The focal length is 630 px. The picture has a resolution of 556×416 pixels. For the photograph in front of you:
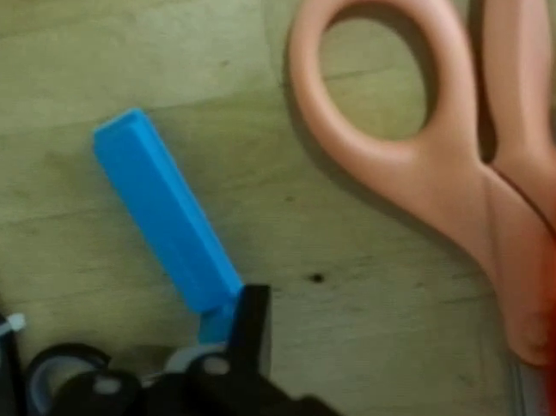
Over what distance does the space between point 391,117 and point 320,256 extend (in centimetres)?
4.1

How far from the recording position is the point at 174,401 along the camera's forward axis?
0.11m

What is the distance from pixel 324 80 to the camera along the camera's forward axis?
0.15 meters

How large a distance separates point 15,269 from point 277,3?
103 mm

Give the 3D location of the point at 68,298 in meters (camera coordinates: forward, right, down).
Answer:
(0.181, -0.059, 0.026)

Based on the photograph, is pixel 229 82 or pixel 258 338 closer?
pixel 258 338

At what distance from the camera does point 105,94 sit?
0.16 metres

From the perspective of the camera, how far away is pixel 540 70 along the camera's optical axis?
0.14m

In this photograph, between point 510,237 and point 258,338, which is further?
point 510,237

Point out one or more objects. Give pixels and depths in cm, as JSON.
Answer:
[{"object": "scissors", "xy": [481, 209], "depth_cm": 15.2}]

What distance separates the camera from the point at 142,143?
15.5cm

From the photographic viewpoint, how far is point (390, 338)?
0.17 meters

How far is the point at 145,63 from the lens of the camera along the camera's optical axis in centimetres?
16.0

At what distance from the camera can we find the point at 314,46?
149 mm

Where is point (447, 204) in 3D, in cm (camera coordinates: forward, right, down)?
(15.4, 4.2, -0.1)

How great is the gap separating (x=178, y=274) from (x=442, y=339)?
7.3cm

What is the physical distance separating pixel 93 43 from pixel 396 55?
74mm

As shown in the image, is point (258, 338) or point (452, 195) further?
point (452, 195)
